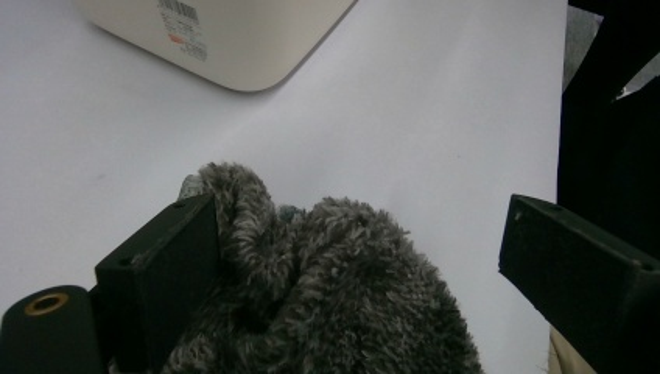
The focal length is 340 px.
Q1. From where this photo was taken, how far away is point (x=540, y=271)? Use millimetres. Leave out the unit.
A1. 80

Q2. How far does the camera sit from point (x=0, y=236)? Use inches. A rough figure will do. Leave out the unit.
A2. 7

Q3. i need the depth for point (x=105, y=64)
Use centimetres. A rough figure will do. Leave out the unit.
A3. 23

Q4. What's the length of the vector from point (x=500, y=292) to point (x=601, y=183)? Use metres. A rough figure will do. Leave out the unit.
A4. 0.20

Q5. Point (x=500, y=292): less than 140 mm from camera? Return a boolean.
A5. false

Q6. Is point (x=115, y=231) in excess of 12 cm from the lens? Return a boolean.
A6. true

